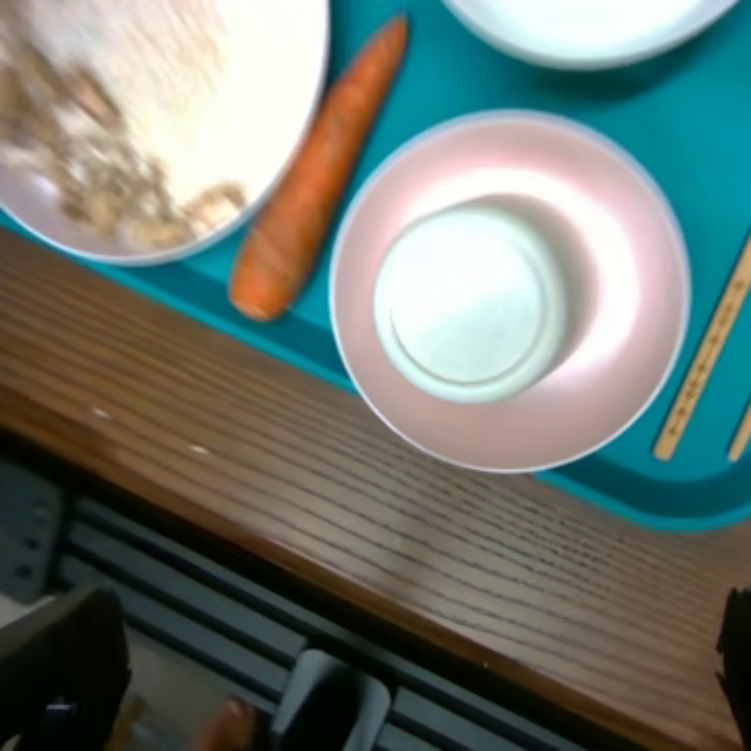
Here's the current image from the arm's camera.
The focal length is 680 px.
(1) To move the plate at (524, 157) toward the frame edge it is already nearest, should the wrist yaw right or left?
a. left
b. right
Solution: a
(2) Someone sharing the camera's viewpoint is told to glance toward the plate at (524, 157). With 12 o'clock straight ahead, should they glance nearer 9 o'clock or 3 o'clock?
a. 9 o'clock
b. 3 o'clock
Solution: b
